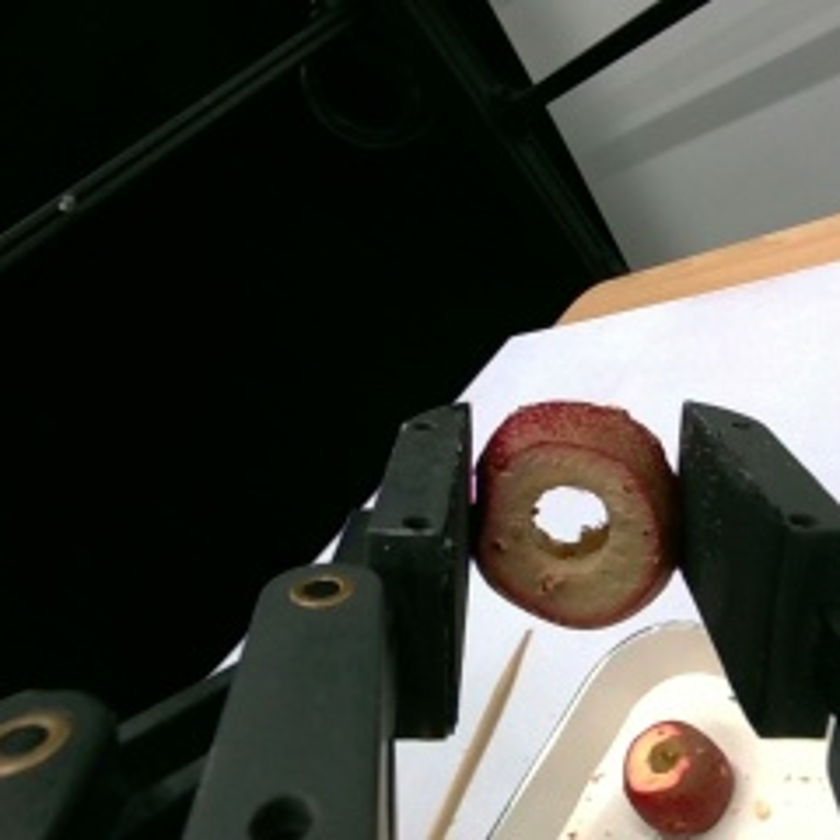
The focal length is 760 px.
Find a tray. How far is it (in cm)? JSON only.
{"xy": [656, 677], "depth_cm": 25.5}
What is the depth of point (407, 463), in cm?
8.9
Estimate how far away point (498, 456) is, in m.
0.095
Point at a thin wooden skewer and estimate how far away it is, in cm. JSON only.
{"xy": [519, 656], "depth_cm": 31.8}
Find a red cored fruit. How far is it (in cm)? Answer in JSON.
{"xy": [568, 446], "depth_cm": 9.3}
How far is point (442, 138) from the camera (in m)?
1.436
